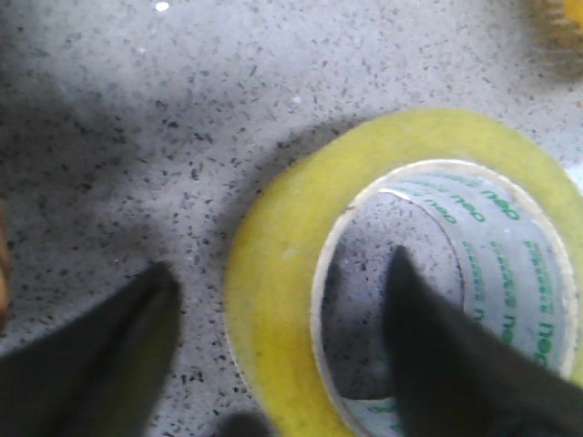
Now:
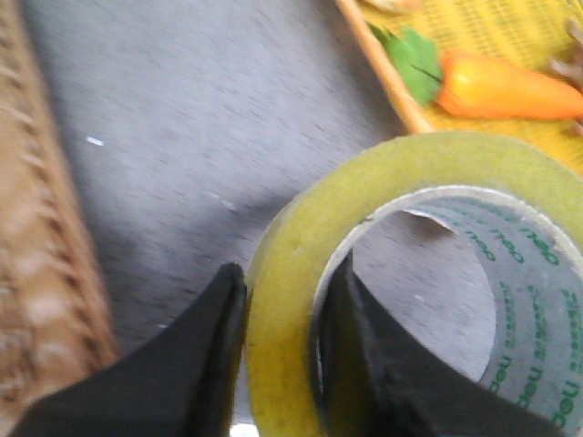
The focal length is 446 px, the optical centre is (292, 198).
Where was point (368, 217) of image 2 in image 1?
moved
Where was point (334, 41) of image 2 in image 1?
out of view
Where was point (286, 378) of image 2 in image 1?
moved
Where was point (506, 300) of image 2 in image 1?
moved
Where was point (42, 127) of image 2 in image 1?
out of view
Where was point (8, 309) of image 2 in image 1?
out of view
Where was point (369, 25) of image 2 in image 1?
out of view
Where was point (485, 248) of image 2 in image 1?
moved
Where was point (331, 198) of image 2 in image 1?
moved
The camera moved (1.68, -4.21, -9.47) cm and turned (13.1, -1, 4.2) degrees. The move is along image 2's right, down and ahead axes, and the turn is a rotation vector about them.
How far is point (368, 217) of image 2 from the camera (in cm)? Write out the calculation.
Same point in image 1: it moved, so can't triangulate
Depth by eye ~ 10.9 cm
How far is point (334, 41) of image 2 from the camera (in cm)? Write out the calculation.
Same point in image 1: out of view, so can't triangulate
Depth by eye ~ 32.9 cm
